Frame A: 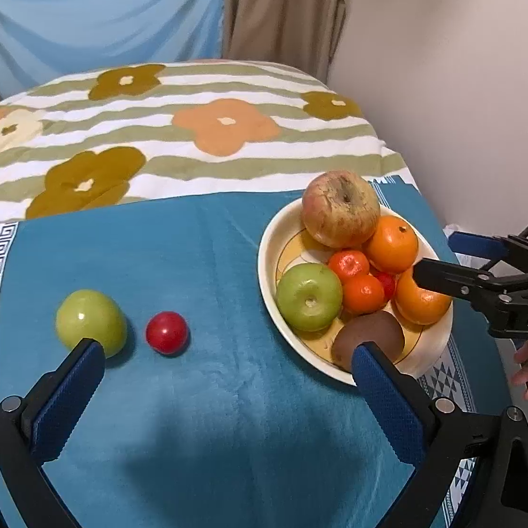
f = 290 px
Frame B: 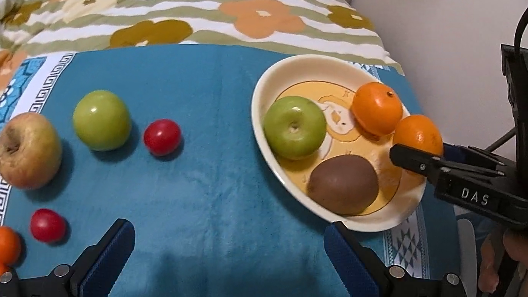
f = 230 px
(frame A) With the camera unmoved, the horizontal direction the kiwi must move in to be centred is left.
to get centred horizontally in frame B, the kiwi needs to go left.
